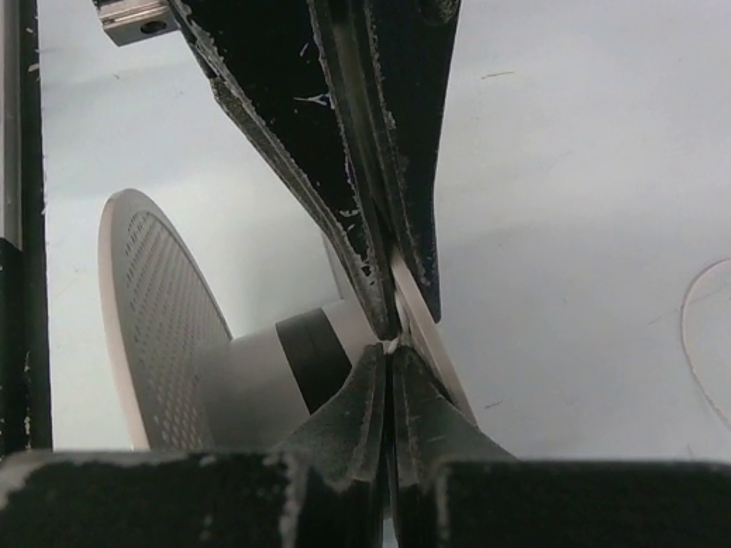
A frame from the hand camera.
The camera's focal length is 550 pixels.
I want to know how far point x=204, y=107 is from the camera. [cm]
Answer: 38.6
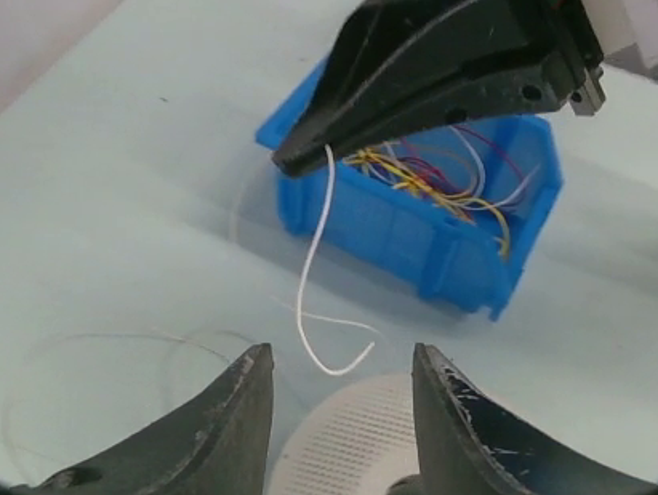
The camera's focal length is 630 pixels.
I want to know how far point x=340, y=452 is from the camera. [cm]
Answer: 40.7
